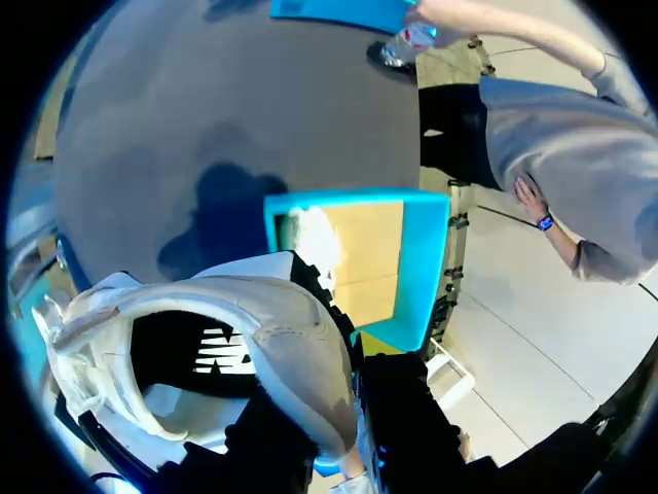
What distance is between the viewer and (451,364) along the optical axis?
1.818 meters

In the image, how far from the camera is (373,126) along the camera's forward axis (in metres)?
0.386

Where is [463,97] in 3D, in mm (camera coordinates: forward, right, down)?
(445, 355, -463)

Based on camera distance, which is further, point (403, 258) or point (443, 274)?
point (443, 274)

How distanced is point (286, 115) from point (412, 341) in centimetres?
57.8

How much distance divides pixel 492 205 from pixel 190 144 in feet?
5.469

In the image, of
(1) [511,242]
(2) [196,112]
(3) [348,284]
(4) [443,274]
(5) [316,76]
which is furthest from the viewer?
(4) [443,274]

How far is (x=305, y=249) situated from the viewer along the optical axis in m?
0.351

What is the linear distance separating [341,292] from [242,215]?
28.1 cm

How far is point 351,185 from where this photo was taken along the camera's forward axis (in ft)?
1.381

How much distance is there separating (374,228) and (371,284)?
0.141 m

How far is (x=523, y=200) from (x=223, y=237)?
75.2 cm

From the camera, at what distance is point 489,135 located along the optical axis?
42.1cm

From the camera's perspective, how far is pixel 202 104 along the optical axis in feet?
0.842

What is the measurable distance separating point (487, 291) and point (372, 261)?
1523 mm

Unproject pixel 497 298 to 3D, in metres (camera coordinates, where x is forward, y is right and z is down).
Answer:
(1.383, 1.222, 0.365)

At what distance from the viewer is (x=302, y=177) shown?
382 millimetres

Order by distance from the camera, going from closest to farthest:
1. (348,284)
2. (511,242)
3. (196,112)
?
(196,112) → (348,284) → (511,242)

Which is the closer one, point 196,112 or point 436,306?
point 196,112

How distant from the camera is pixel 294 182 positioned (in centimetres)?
38.0

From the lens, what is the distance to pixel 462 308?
183.8 centimetres

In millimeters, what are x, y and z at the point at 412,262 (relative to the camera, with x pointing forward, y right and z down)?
(475, 157, 22)

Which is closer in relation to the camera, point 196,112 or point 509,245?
point 196,112
